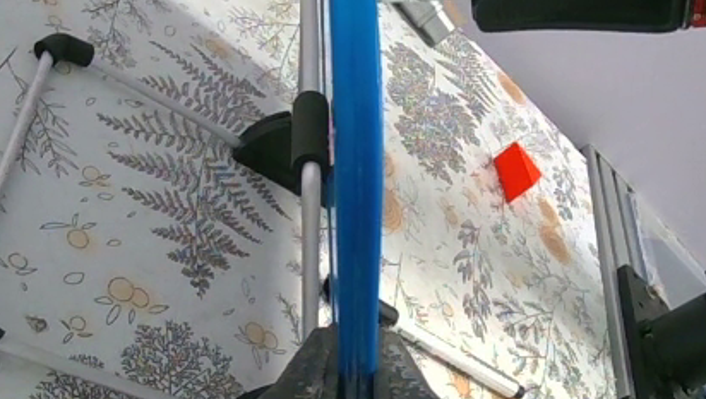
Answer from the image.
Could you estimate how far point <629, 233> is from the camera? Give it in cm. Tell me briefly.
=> Its depth is about 74.6 cm.
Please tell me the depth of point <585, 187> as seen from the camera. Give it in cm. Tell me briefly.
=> 74.0 cm from the camera.
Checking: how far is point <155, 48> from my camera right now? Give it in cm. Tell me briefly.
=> Depth: 37.1 cm.
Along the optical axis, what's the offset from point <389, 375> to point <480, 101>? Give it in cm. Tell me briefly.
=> Depth difference is 55.3 cm.
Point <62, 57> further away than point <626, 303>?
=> No.
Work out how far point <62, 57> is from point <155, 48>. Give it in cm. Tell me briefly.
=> Just about 6.1 cm.
